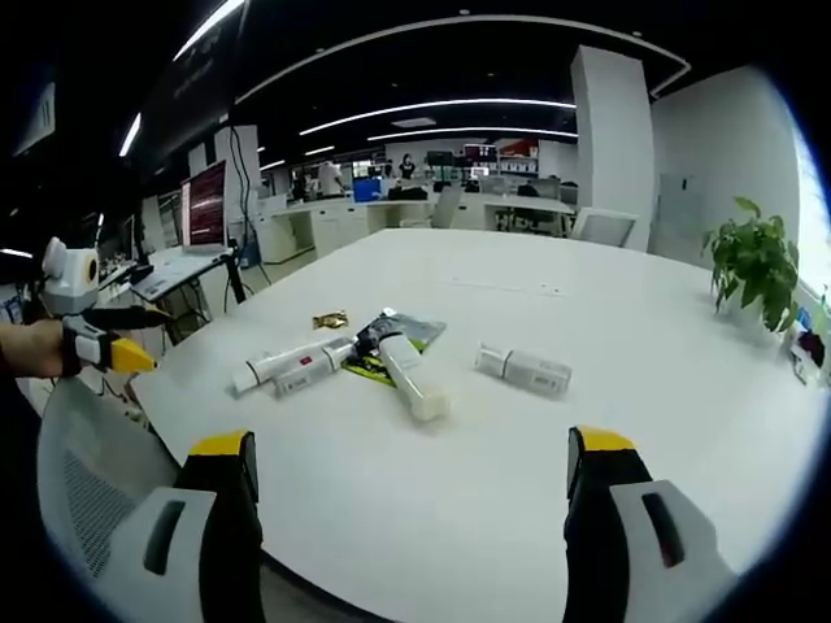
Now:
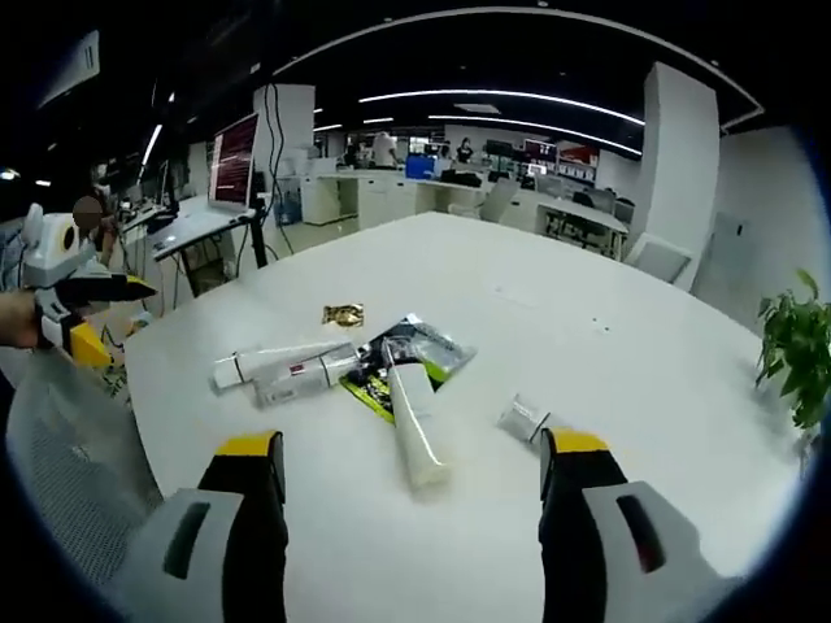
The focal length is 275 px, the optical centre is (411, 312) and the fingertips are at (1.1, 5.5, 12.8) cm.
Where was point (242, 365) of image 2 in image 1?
[257, 368]
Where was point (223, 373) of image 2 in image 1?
[242, 378]
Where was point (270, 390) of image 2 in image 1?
[287, 380]
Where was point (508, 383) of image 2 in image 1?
[476, 340]
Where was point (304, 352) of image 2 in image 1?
[306, 350]
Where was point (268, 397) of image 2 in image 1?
[285, 387]
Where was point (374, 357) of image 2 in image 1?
[364, 344]
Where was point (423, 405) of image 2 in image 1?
[410, 359]
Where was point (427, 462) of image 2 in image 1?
[419, 398]
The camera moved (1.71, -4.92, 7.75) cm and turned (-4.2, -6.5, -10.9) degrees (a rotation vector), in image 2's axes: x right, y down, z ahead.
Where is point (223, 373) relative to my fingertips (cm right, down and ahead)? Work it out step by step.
Same point in image 1: (242, 378)
Lens distortion: too large to triangulate
Estimated depth ≈ 26.1 cm
Right of the camera ≈ -21.9 cm
Down from the camera ≈ 7.1 cm
From the fingertips = (right, down, depth) − fingertips = (-21.9, 7.1, 26.1) − (1.1, 5.5, 12.8) = (-23.0, 1.6, 13.3) cm
Would the fingertips close on that exact spot? no
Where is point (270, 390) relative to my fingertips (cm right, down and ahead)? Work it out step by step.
Same point in image 1: (287, 380)
Lens distortion: too large to triangulate
Estimated depth ≈ 25.6 cm
Right of the camera ≈ -14.9 cm
Down from the camera ≈ 8.2 cm
From the fingertips = (right, down, depth) − fingertips = (-14.9, 8.2, 25.6) − (1.1, 5.5, 12.8) = (-16.0, 2.7, 12.8) cm
Would the fingertips close on that exact spot? no
